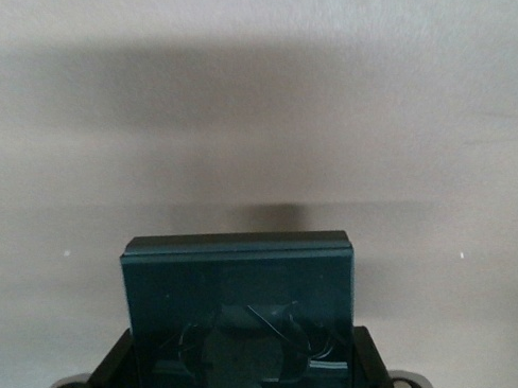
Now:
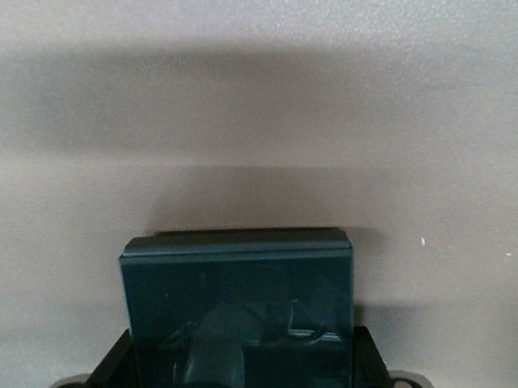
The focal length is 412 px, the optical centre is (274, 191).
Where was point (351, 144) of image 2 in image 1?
[408, 183]
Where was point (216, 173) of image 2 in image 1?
[302, 206]
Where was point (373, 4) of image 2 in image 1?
[428, 82]
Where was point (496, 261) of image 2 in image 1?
[516, 268]
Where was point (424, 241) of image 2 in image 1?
[461, 254]
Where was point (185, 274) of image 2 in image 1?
moved
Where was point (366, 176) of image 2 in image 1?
[418, 206]
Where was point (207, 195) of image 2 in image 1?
[294, 223]
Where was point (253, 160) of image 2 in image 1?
[331, 196]
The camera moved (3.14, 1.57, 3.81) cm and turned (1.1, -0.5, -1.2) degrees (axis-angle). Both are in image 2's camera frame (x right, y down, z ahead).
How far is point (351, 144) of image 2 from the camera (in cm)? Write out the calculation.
Same point in image 1: (408, 183)
Lens distortion: small
Corrected for the turn = (408, 183) rotated by (-1.1, 0.5, 1.2) degrees = (412, 194)
Parallax in x = 412 − 351 = 61 px
Pixels from centre = 412 − 274 = 138 px
Depth = (focal length × move right − pixels from centre × move ahead) / parallax = (412 × 3.14 − 138 × 3.81) / 61 = (1293.68 − 525.78) / 61 = 767.9 / 61 = 12.6 cm
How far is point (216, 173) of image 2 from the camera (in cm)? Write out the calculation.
Same point in image 1: (302, 206)
Lens distortion: small
Corrected for the turn = (302, 206) rotated by (-1.1, 0.5, 1.2) degrees = (305, 215)
Parallax in x = 305 − 216 = 89 px
Pixels from centre = 305 − 274 = 31 px
Depth = (focal length × move right − pixels from centre × move ahead) / parallax = (412 × 3.14 − 31 × 3.81) / 89 = (1293.68 − 118.11) / 89 = 1175.57 / 89 = 13.2 cm
